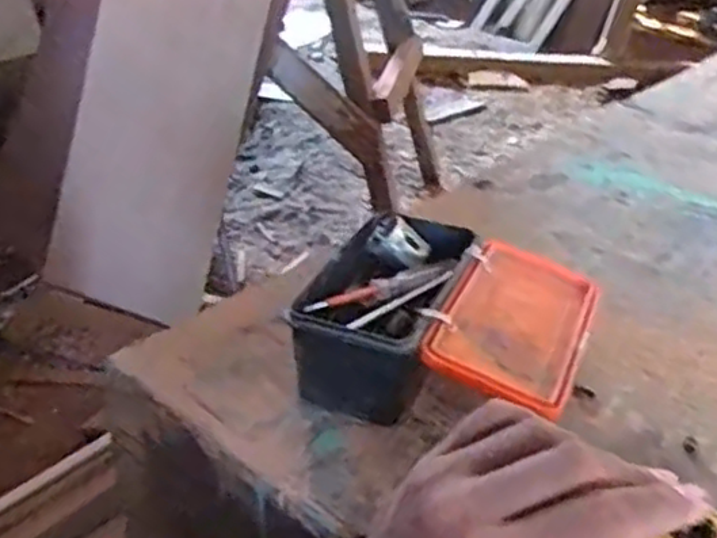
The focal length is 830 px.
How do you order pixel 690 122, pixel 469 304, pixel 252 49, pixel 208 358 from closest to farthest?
1. pixel 469 304
2. pixel 208 358
3. pixel 690 122
4. pixel 252 49

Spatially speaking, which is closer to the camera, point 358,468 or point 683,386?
point 358,468

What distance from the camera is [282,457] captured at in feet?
1.48

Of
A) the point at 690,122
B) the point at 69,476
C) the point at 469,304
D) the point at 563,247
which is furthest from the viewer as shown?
the point at 69,476

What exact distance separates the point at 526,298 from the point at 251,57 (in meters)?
1.31

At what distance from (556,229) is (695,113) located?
391mm

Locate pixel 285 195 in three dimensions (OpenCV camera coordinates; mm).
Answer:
(-215, -215, 2437)

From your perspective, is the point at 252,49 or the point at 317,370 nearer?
the point at 317,370

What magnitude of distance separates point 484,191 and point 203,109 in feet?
3.38

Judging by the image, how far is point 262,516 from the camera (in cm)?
44.8

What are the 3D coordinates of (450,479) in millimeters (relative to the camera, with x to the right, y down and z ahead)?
(36, 82, 325)

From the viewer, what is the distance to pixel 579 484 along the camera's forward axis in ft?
1.03

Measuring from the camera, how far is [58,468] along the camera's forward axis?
1.30 metres

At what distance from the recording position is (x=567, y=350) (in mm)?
466

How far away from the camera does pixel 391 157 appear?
269.2 centimetres

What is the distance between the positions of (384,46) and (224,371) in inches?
78.37

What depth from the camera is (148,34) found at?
1599 millimetres

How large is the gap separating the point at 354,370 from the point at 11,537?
3.114 ft

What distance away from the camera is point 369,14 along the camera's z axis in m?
2.29

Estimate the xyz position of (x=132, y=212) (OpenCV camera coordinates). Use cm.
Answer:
(-46.7, -11.7, 171.5)

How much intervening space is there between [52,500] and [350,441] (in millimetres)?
961

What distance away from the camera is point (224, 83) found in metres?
1.67
